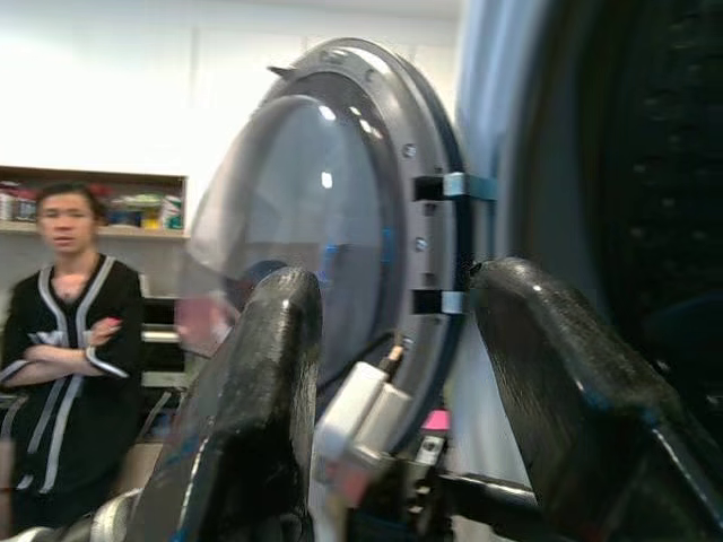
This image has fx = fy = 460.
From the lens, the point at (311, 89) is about 478 millimeters away.
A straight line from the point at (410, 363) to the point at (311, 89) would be 301 millimeters long.
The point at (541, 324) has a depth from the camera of 70 millimeters.
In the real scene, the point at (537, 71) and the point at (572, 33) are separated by 29 millimeters, point to point.
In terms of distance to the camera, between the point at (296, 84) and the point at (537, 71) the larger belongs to the point at (296, 84).
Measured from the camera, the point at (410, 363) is 352 millimeters away.
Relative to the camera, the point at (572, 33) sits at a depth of 287 millimeters.
